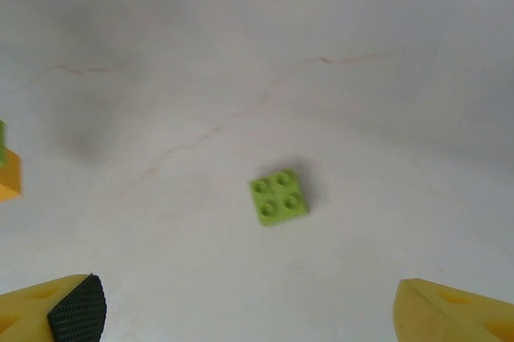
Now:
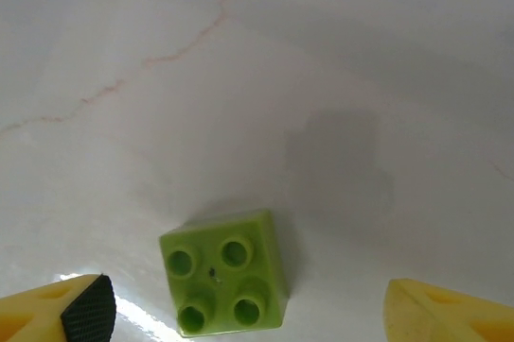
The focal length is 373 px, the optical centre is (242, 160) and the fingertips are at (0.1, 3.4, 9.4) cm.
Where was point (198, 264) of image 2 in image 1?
[267, 187]
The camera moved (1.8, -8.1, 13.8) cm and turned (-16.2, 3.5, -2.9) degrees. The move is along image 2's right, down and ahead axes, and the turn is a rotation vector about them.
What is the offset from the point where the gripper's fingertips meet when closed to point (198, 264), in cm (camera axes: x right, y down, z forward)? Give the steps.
Same point in image 1: (267, 187)
Lens distortion: small
Without the rotation = (267, 187) rotated by (16.2, -3.5, 2.9) degrees = (246, 81)
Shift in y = 81 − 264 = -183 px
Pixels from centre = 81 − 160 = -79 px
Depth = (focal length × move down − pixels from centre × move ahead) / shift = (373 × (-8.1) − (-79) × 13.8) / (-183) = (-3021.3 − (-1090.2)) / (-183) = -1931.1 / (-183) = 10.6 cm
Right of the camera = (x − centre x) × depth / focal length = (198 − 242) × 10.6 / 373 = -1.3 cm
Down from the camera = (y − centre y) × depth / focal length = (264 − 160) × 10.6 / 373 = 3.0 cm
Offset = (right, down, depth) − fingertips = (-1.3, 3.0, 10.6) − (0.1, 3.4, 9.4) = (-1.4, -0.4, 1.2) cm
If I closed now, would that point be between the fingertips? maybe
